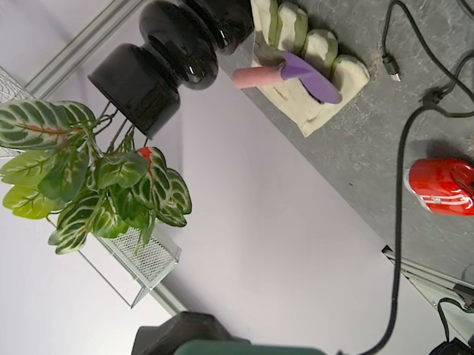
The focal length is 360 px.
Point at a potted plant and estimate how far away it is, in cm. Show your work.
Location: (111, 190)
Opposite edges: (83, 104), (97, 237)
Span in the image = √((97 − 83)² + (237 − 104)²) = 134 px
Actual span ≈ 13.0 cm
Distance from the camera = focal length × actual span / span in the image = 360 × 13.0 / 134 = 34.9 cm
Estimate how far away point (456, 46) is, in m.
0.232
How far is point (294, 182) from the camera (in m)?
0.752
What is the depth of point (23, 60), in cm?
64.0
